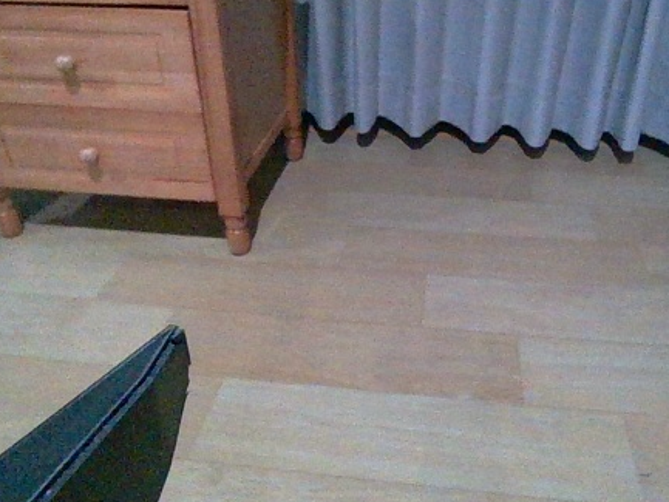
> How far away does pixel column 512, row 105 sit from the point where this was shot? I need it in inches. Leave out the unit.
48.1
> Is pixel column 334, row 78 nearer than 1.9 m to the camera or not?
Yes.
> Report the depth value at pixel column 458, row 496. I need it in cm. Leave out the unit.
67.7
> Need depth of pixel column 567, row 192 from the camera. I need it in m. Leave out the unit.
1.186
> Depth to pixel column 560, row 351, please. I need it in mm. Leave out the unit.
853
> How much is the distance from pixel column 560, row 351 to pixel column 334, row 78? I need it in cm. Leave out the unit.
72.4
